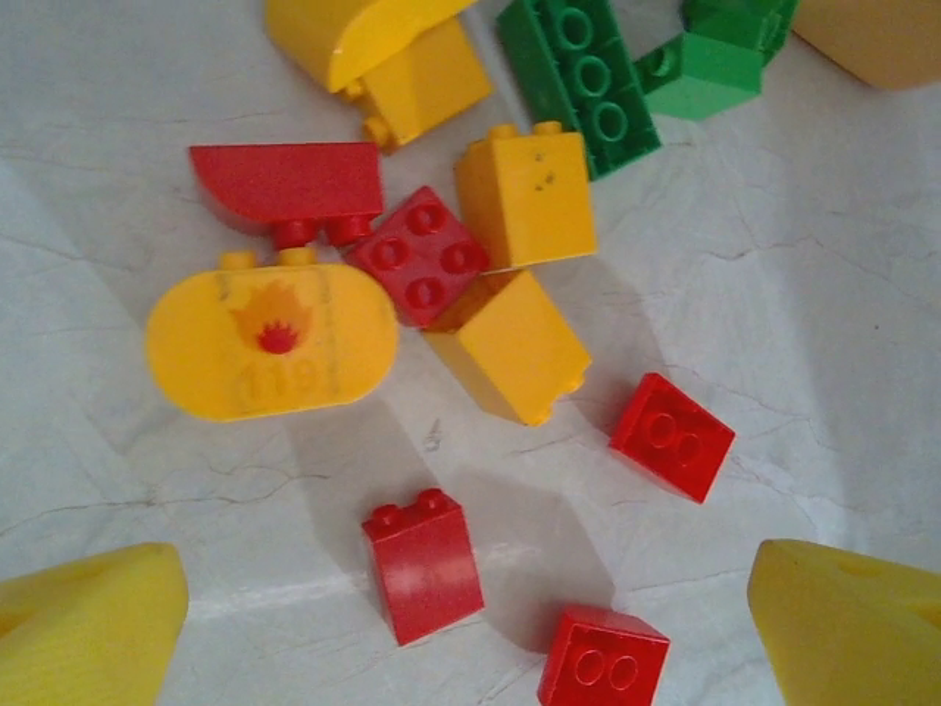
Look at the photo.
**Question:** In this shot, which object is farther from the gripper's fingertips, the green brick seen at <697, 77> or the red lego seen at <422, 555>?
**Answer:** The green brick.

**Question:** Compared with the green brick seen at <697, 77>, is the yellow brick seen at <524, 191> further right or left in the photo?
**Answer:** Left.

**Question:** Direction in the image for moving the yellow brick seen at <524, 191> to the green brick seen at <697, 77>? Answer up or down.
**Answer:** Up.

